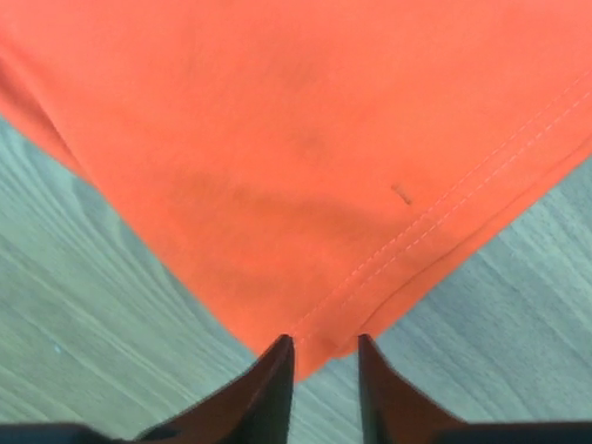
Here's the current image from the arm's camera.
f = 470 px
Where is the fabric seen at (310,157) left-right relative to the gripper fingers, and how far? Answer in cm.
left 0.5 cm
What advance is still needed to bring the fingertips level with the fabric seen at (310,157)? Answer in cm.
about 6.1 cm
